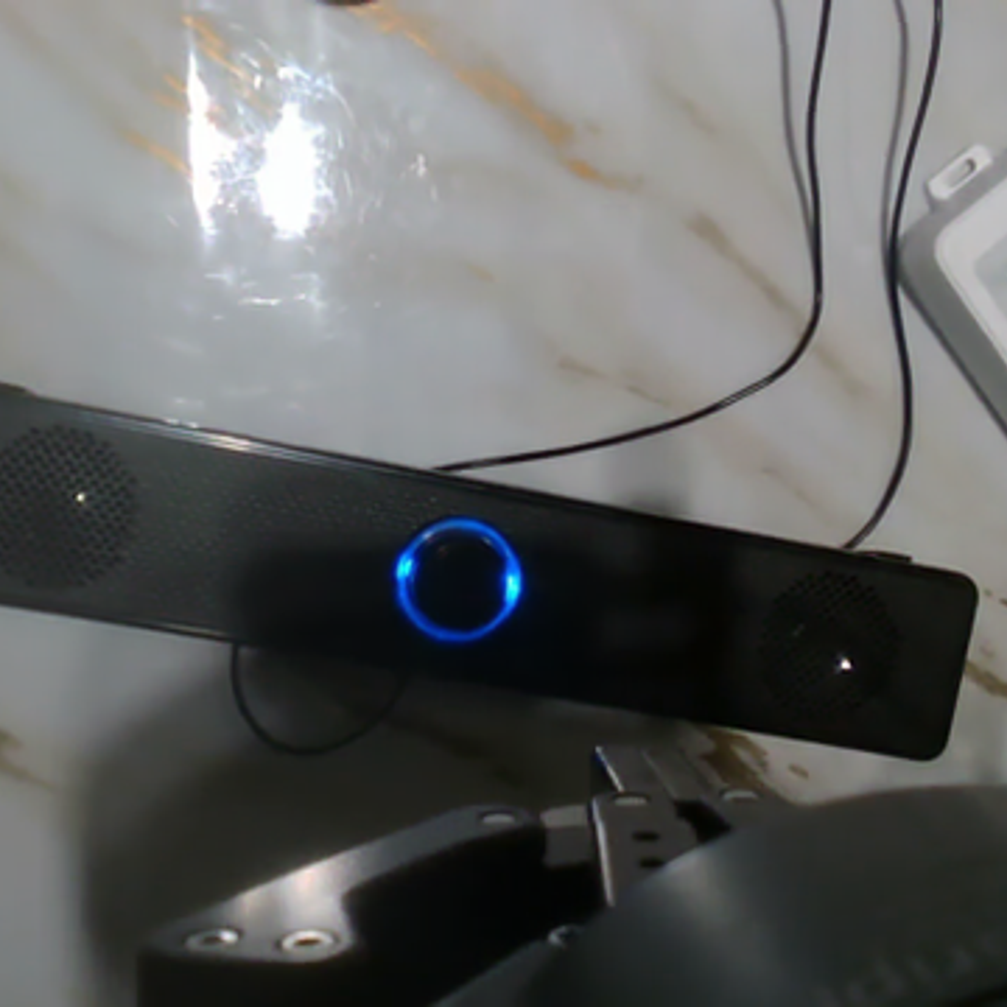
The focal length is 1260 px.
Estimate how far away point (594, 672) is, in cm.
37.4
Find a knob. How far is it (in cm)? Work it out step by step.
Pixel: (462, 583)
Edges: (414, 627), (503, 538)
Size in the image = sqrt((503 - 414)**2 + (627 - 538)**2) = 126 px
Actual size ~ 3.6 cm
Distance from the camera = focal length * actual size / size in the image = 1260 * 3.6 / 126 = 36.0 cm
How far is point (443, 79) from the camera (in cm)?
40.2
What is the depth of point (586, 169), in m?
0.410
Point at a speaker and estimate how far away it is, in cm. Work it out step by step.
Pixel: (82, 518)
Edges: (410, 672), (445, 477)
Size in the image = sqrt((445 - 410)**2 + (672 - 477)**2) = 198 px
Actual size ~ 5.8 cm
Distance from the camera = focal length * actual size / size in the image = 1260 * 5.8 / 198 = 36.9 cm
